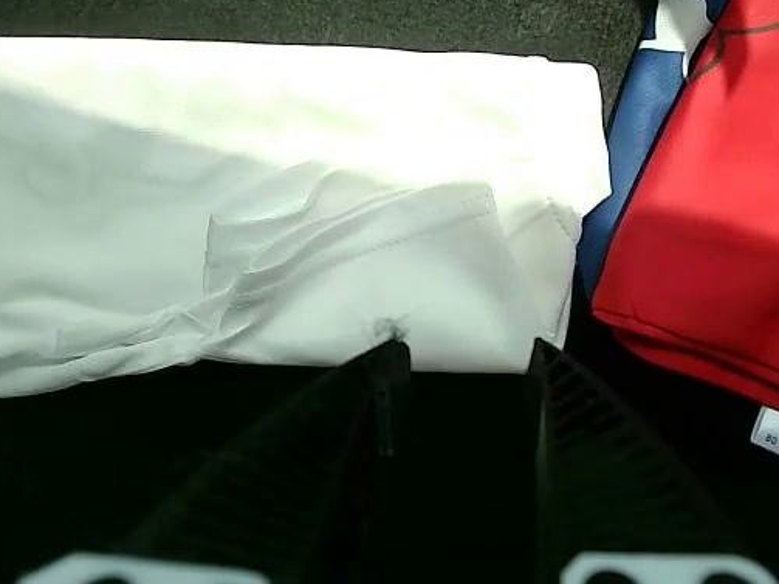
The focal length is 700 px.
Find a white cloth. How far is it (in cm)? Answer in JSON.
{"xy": [158, 205], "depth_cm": 24.9}
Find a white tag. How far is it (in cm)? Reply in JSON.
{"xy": [773, 432], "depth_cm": 29.0}
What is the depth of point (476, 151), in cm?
26.5
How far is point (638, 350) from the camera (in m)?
0.260
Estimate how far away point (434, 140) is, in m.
0.263
